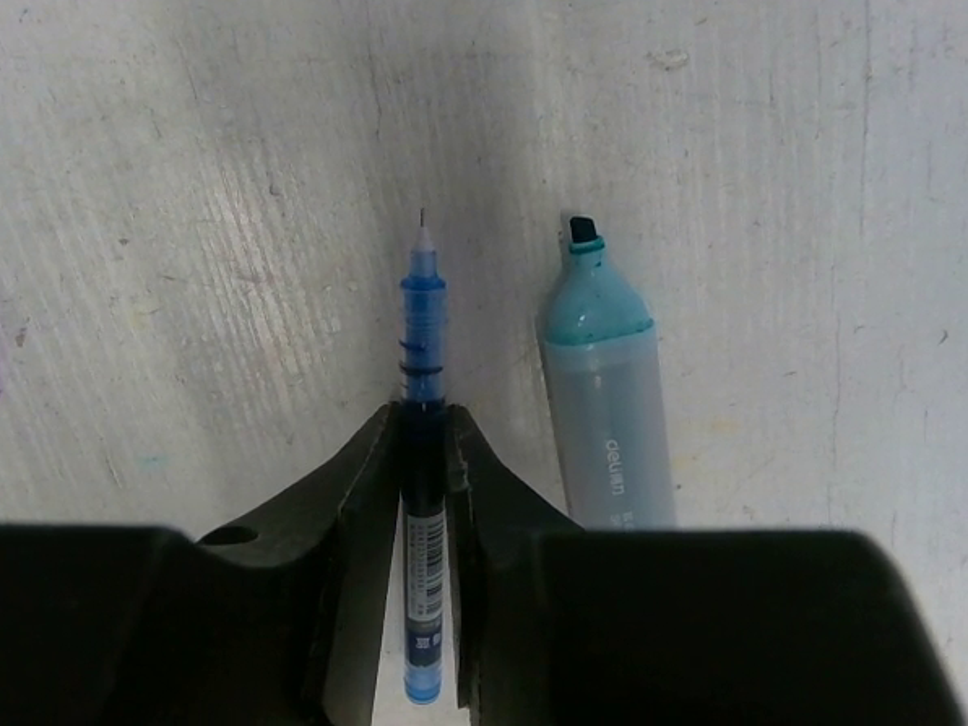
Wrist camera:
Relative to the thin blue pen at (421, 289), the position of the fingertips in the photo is lower.
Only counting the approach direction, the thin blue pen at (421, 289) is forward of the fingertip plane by 0.4 inches.
